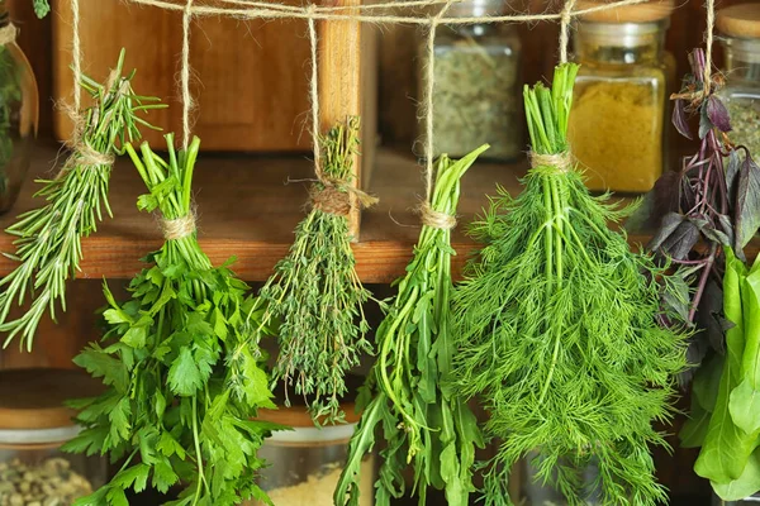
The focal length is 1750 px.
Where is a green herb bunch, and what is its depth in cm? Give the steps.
Pixel: (321, 290)
Endpoints: (313, 416), (333, 128)
Size in the image = sqrt((333 - 313)^2 + (416 - 128)^2) = 289 px
Real size: about 19.9 cm
Depth = focal length * real size / size in the image = 1750 * 19.9 / 289 = 120.5 cm
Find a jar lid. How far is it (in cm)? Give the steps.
Pixel: (308, 426)
Endpoints: (256, 418), (355, 428)
Size in the image = sqrt((355 - 256)^2 + (428 - 418)^2) = 100 px
Real size: about 7.6 cm
Depth = focal length * real size / size in the image = 1750 * 7.6 / 100 = 133.0 cm
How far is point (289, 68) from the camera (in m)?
1.48
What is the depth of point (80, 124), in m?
1.22
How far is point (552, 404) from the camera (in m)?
1.17
